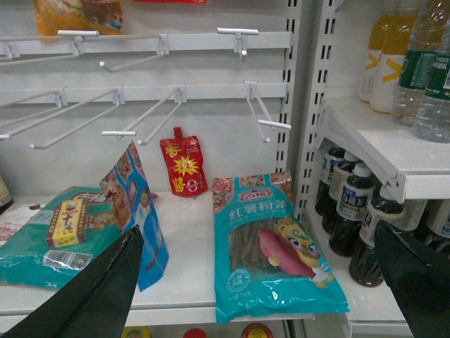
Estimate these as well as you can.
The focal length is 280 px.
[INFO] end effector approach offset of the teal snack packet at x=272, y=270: 24 cm
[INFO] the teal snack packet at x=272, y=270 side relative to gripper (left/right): right
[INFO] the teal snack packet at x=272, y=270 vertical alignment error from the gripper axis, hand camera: down 29 cm
